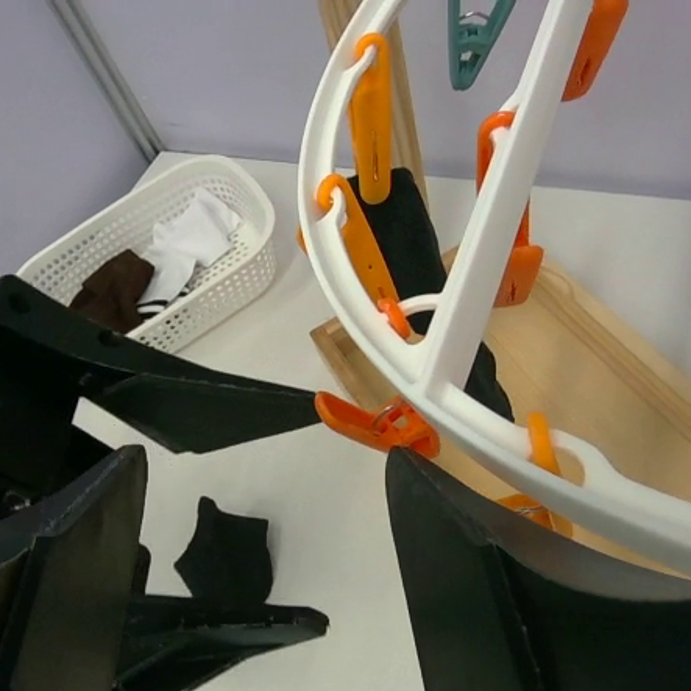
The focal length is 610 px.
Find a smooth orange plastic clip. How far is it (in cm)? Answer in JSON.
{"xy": [370, 108], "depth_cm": 25.0}
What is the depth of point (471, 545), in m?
0.09
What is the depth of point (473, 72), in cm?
29.1
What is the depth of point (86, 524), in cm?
10.3
